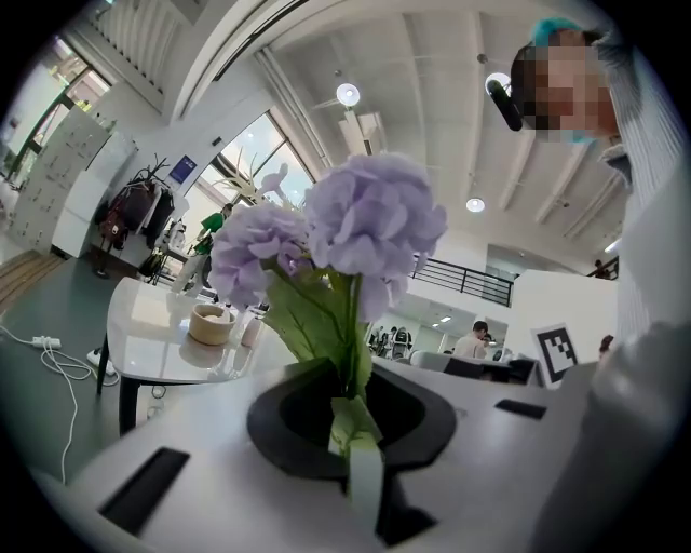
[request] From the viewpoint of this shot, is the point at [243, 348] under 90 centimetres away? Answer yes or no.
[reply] yes
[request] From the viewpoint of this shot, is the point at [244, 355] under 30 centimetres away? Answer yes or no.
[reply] no
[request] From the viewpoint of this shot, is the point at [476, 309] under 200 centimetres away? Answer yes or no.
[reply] no
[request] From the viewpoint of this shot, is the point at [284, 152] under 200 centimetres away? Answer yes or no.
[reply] no
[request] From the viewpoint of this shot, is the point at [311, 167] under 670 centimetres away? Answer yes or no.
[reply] yes
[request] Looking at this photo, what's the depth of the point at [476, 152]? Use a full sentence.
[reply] Relative to the camera, the point at [476, 152] sits at a depth of 317.5 centimetres.
